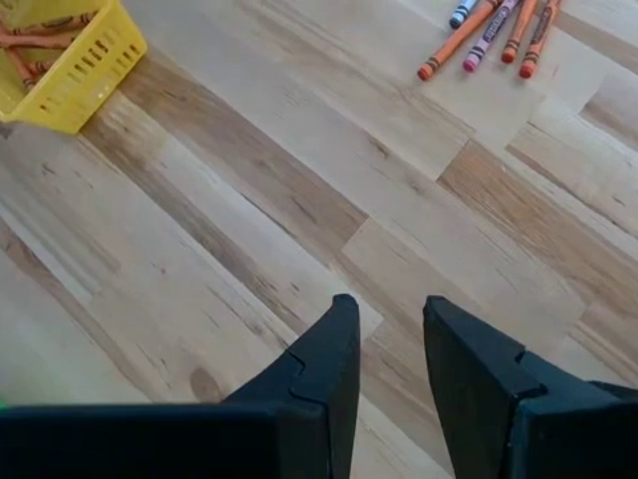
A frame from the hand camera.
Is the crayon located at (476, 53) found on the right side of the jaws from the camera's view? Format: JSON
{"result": true}
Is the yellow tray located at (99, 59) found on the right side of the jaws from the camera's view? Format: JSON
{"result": false}
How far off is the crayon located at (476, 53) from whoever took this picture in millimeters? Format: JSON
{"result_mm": 286}
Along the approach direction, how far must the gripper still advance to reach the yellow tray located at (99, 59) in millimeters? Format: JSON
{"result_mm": 228}
